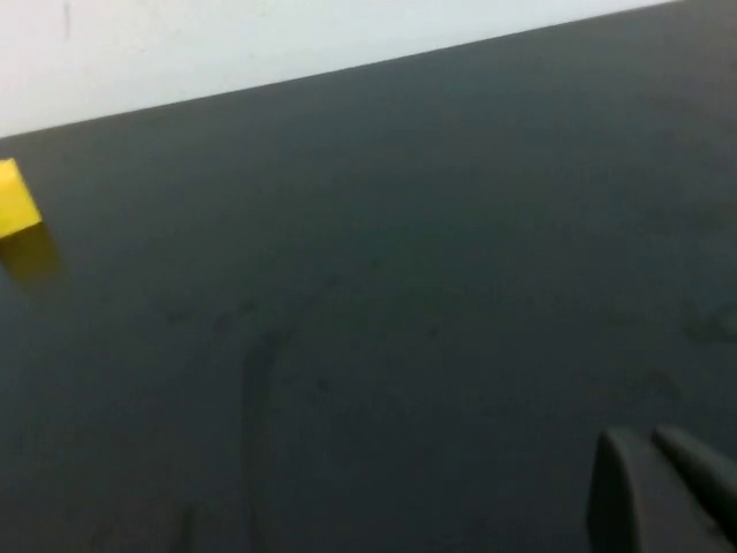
(1) From the camera, how far is point column 629, row 528?
Options: 30 mm | 52 mm | 89 mm | 152 mm
Solution: 89 mm
(2) Tell me by how much point column 686, row 313 is farther from the camera than point column 617, row 532.
Options: 661 mm | 228 mm | 464 mm | 325 mm
Solution: 228 mm
(3) What's the z-distance of point column 681, row 498 from the camera?
Options: 89 mm | 48 mm
Solution: 89 mm
(4) For point column 700, row 424 and point column 721, row 476, whose distance to the camera is larger?
Options: point column 700, row 424 | point column 721, row 476
Solution: point column 700, row 424
(5) Estimate the distance between the camera and point column 697, row 418.
Options: 172 mm | 281 mm | 460 mm
Solution: 281 mm
(6) Now find how far point column 686, row 313 is from point column 617, row 532.
Options: 696 mm | 423 mm | 257 mm | 1145 mm
Solution: 257 mm
